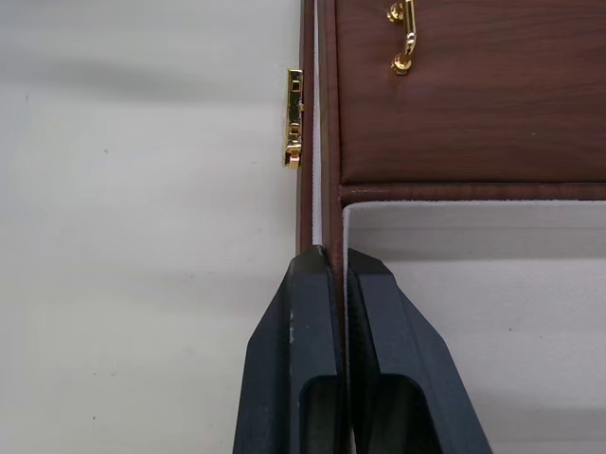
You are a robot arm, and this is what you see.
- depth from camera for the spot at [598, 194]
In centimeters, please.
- Roughly 7.8 cm.
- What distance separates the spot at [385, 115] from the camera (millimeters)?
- The spot at [385, 115] sits about 85 mm away.
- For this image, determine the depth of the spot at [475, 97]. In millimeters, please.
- That's 89 mm.
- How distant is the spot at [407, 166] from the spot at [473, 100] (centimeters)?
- About 2.7 cm.
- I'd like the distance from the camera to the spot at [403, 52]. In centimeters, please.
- The depth is 9.0 cm.
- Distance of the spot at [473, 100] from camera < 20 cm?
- Yes.
